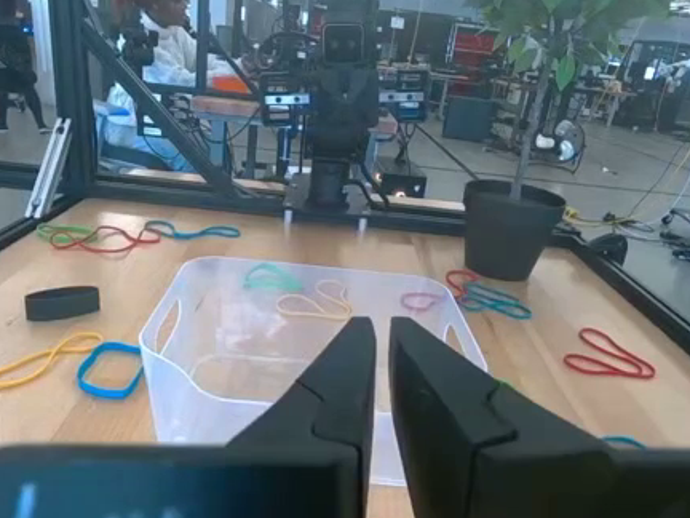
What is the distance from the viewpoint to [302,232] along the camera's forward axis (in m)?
0.715

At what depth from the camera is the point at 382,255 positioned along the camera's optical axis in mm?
674

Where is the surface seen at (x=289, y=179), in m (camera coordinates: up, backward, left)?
(0.123, -0.814, 0.087)

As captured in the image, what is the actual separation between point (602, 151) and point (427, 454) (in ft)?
16.071

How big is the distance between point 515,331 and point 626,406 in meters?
0.124

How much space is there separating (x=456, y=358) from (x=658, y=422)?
40.9cm

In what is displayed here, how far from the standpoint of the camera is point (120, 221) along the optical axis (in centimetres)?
66.7

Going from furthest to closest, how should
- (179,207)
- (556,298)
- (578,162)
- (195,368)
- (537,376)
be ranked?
(578,162)
(179,207)
(556,298)
(537,376)
(195,368)

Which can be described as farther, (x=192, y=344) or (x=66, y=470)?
(x=192, y=344)

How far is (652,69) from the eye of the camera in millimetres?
4211

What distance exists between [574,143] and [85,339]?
14.979 ft

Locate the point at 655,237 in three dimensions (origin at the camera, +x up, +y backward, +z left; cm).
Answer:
(16.3, -402.0, -236.5)

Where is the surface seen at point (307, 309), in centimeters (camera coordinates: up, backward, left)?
(-3.9, -40.0, 2.9)

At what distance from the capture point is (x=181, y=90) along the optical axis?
215.8 centimetres

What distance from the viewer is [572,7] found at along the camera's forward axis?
52.4 centimetres

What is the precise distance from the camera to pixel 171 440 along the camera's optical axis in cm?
29.0

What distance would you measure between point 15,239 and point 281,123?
1.085 ft

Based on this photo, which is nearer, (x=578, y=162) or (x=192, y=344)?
(x=192, y=344)

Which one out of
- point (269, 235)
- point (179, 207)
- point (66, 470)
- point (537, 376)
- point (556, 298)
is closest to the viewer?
point (66, 470)

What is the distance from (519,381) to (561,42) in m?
0.352

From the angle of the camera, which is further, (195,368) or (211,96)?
(211,96)

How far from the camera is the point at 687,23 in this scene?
4.054m

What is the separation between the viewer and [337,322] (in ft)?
1.325
